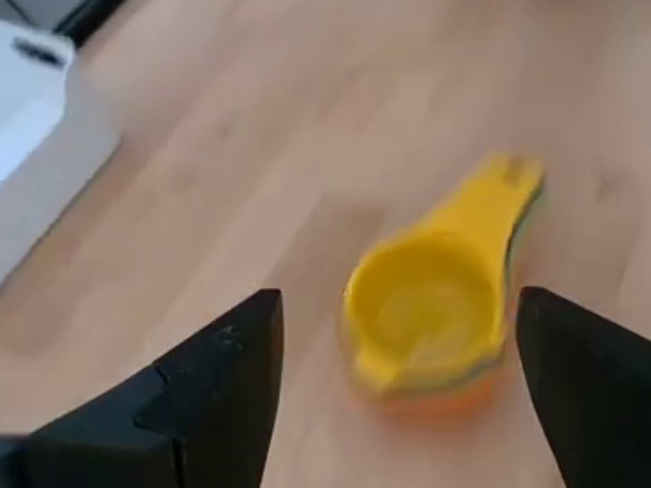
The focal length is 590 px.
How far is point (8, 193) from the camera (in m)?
0.373
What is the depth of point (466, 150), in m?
0.381
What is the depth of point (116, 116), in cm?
47.0
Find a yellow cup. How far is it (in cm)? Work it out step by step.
Position in the image: (424, 305)
Edges: (364, 256), (508, 289)
Size in pixels = √((508 - 364)² + (289 - 256)²) = 148 px
Actual size ≈ 6.8 cm
Distance = focal length · actual size / size in pixels = 590 · 6.8 / 148 = 27.1 cm
